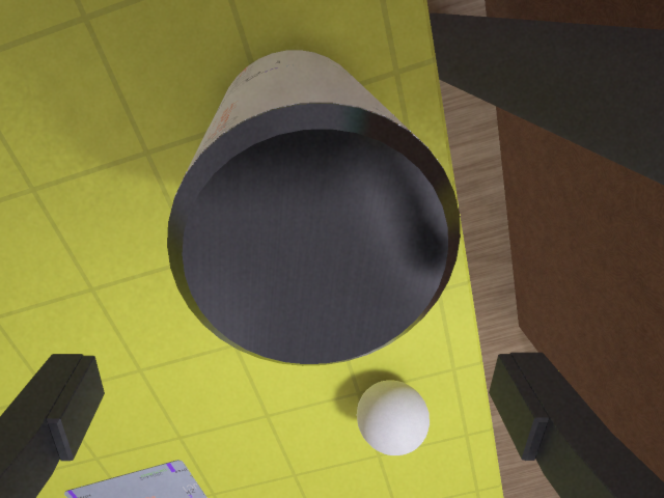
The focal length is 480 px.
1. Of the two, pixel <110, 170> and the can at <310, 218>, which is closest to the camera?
can at <310, 218>
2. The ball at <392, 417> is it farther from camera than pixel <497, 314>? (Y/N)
N.
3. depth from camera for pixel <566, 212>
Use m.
0.745
